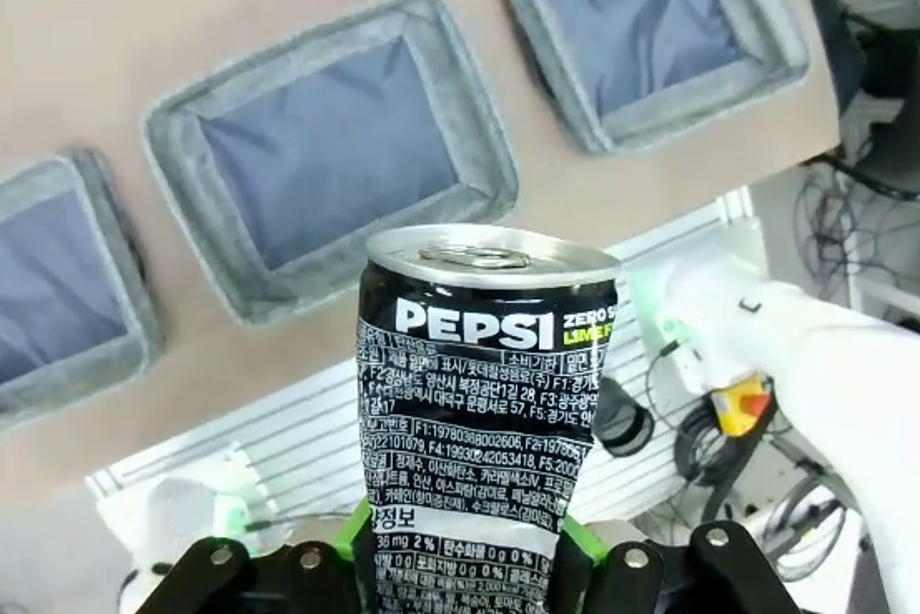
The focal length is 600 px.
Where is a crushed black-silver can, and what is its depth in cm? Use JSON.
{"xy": [478, 400], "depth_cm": 10.2}
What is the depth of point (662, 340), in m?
0.815
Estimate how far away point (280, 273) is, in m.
0.575
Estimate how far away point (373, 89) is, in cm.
53.7
